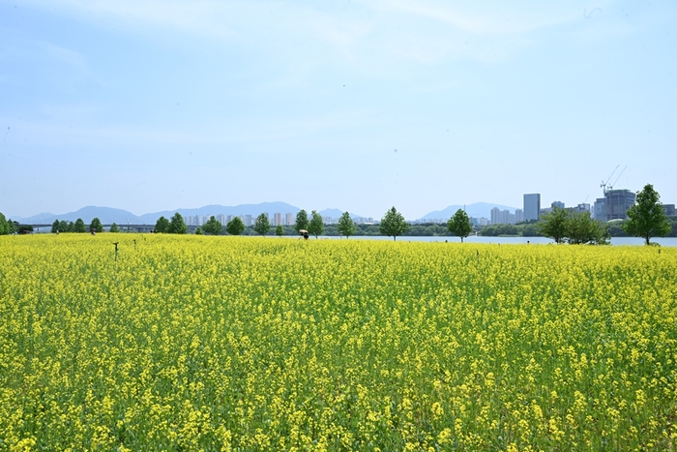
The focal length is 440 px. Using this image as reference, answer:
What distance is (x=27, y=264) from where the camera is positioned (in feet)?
77.2

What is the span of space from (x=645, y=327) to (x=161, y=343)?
1244cm

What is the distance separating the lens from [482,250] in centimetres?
3005

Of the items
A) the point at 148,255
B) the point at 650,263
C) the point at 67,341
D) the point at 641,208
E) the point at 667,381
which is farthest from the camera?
the point at 641,208

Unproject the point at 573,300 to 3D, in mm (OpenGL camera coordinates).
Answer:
(8089, -2558, -15031)

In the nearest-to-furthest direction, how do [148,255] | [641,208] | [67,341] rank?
[67,341], [148,255], [641,208]

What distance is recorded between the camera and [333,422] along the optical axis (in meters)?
7.03

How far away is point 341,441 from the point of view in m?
6.38

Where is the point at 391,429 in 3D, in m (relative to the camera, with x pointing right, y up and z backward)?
(0.86, -3.31, -7.13)

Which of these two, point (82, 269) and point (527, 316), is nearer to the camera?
point (527, 316)

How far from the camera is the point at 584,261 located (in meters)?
23.2

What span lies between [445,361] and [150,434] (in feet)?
20.1

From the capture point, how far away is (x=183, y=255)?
2827 centimetres

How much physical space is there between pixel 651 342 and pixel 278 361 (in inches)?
357

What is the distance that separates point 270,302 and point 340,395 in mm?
7679

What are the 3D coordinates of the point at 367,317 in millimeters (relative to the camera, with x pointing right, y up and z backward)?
(863, -2779, -13234)

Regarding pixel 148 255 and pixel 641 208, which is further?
pixel 641 208

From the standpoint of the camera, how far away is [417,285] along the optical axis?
17.8 metres

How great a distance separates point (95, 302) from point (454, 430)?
1271cm

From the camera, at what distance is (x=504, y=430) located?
6.95 m

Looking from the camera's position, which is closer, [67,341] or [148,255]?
[67,341]

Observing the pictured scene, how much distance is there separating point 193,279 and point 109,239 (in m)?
33.7

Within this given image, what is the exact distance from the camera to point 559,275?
754 inches
